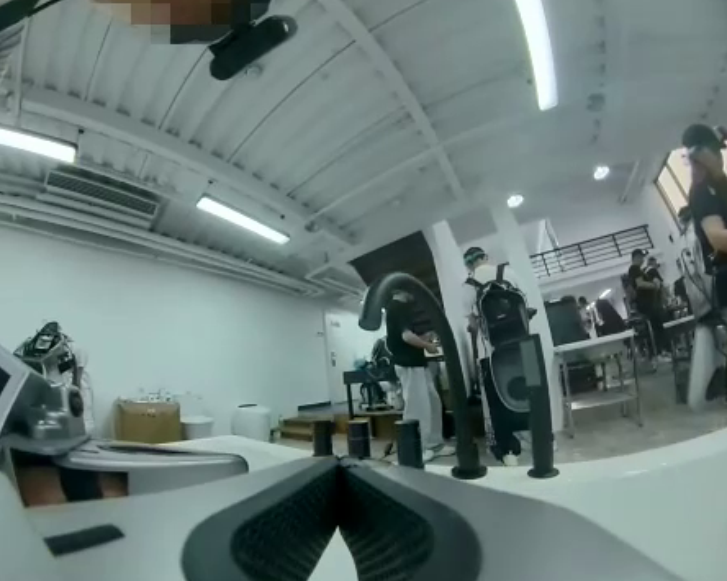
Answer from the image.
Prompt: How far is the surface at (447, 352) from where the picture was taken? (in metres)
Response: 0.35 meters

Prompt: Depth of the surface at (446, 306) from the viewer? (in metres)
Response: 2.89 meters

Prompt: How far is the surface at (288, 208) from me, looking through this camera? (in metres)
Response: 2.68 meters

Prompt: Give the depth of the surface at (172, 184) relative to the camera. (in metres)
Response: 2.11 meters

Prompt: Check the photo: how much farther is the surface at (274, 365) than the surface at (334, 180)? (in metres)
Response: 0.97 meters

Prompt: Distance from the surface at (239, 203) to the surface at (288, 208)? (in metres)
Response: 0.61 meters

